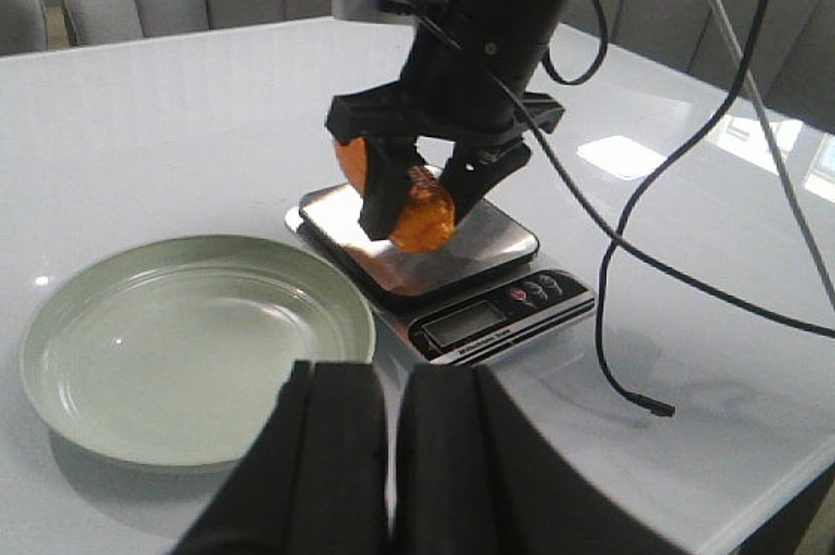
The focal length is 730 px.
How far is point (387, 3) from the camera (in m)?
0.373
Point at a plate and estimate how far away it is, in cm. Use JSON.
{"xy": [159, 355], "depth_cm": 43.6}
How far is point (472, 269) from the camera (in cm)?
49.0
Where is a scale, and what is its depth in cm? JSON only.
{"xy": [468, 300], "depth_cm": 48.0}
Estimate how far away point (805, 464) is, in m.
0.428
